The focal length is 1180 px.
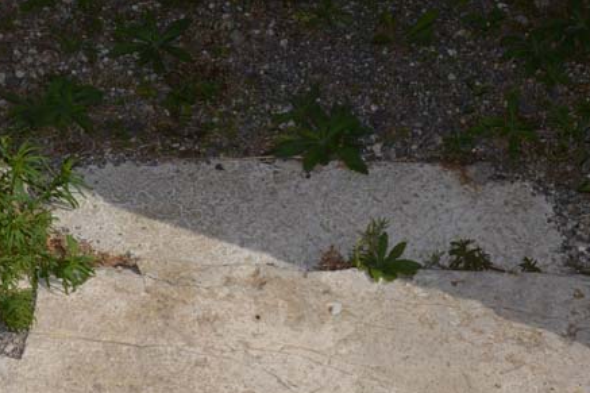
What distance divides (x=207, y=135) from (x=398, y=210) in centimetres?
78

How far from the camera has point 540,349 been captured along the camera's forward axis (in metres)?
3.44

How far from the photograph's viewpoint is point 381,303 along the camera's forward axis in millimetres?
3576

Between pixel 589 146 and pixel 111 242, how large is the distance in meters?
1.68

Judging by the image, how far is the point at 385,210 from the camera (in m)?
3.89

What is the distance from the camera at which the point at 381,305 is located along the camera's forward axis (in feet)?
11.7

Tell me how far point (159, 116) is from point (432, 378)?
5.01ft

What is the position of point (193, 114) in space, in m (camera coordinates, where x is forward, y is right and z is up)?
(4.32, -0.37, 0.30)

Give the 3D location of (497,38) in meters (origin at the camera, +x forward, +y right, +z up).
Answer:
(4.59, 0.79, 0.61)

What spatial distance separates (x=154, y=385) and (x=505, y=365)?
1.02 m

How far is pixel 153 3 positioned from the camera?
4.80 meters

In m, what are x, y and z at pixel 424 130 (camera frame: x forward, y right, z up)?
(4.24, 0.47, 0.24)

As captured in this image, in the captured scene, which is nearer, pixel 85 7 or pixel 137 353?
pixel 137 353

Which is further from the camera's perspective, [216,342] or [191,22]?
[191,22]

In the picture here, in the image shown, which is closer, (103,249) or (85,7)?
(103,249)

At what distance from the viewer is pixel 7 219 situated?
3.63 metres

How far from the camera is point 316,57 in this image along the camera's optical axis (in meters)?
4.55

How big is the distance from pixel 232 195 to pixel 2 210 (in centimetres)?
74

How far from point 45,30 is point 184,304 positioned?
1.59 m

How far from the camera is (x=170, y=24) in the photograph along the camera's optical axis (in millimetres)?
4657

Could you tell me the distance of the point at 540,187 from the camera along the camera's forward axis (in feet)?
13.1
